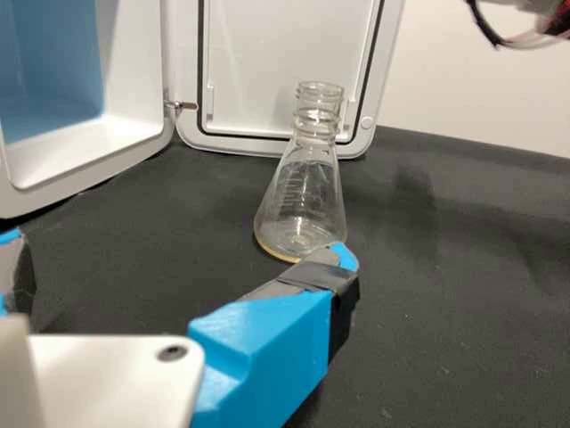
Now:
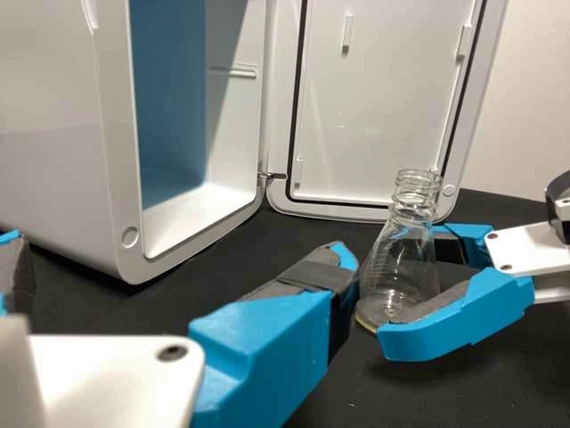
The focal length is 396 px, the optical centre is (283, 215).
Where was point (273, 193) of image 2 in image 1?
[184, 126]
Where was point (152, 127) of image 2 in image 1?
[35, 48]
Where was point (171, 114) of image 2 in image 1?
[56, 31]
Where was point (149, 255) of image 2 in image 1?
[19, 184]
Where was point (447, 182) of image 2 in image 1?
[365, 114]
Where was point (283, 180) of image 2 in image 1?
[193, 111]
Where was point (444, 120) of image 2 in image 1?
[361, 46]
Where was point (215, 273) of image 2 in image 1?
[109, 207]
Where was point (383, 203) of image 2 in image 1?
hidden
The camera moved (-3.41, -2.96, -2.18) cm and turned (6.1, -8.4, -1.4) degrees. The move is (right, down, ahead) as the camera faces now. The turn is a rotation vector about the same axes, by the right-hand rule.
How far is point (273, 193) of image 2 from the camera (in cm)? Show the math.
In image 1: (184, 126)
Lens distortion: small
Corrected for the turn = (184, 126) rotated by (-6.1, 8.4, 1.4) degrees = (247, 170)
Disparity in x = 247 - 273 = -26 px
Pixels from centre = 247 - 283 = -36 px
Depth = (focal length * move right - pixels from centre * move ahead) / disparity = (396 * (-3.41) - (-36) * (-2.18)) / (-26) = (-1350.36 - 78.48) / (-26) = -1428.84 / (-26) = 55.0 cm
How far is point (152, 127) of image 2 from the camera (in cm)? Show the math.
In image 1: (35, 48)
Lens distortion: too large to triangulate
Depth ~ 57.4 cm
